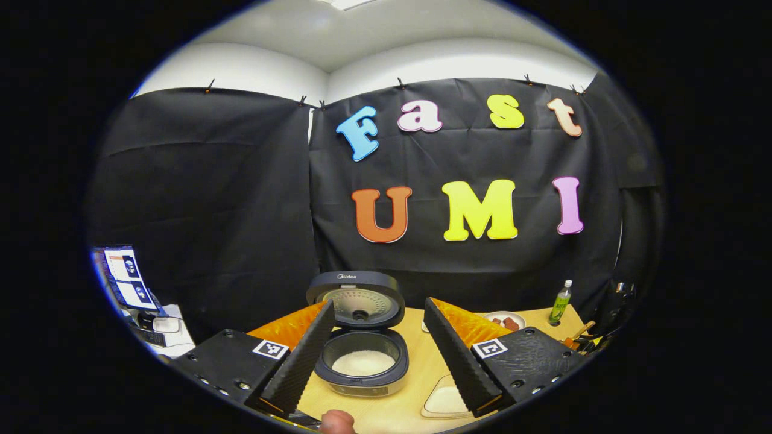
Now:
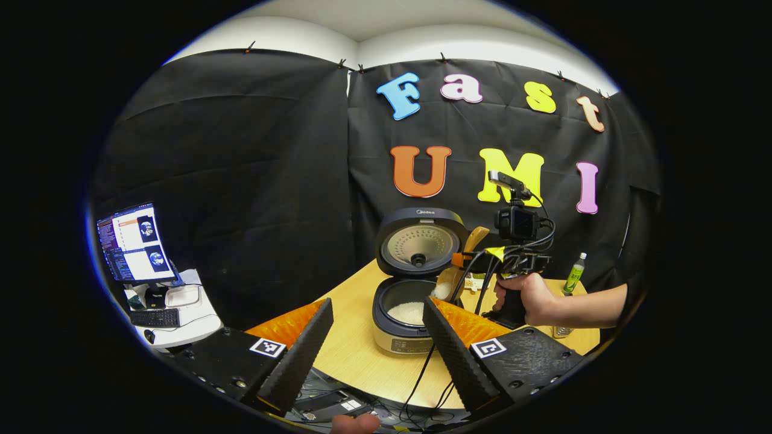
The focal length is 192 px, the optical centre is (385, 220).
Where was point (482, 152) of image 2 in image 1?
[445, 187]
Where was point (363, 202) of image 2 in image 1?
[329, 249]
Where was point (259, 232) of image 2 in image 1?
[229, 279]
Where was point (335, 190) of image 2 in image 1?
[300, 237]
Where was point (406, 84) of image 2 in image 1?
[364, 120]
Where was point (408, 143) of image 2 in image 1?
[368, 186]
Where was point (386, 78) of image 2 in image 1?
[345, 114]
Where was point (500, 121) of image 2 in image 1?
[463, 148]
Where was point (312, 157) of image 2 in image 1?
[275, 205]
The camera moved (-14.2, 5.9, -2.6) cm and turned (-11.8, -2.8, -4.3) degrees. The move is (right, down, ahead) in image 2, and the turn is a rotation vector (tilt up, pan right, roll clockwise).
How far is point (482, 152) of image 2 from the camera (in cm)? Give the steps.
In image 1: (445, 187)
Lens distortion: too large to triangulate
Depth by eye ≈ 80.0 cm
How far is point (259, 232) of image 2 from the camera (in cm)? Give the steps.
In image 1: (229, 279)
Lens distortion: too large to triangulate
Depth by eye ≈ 77.5 cm
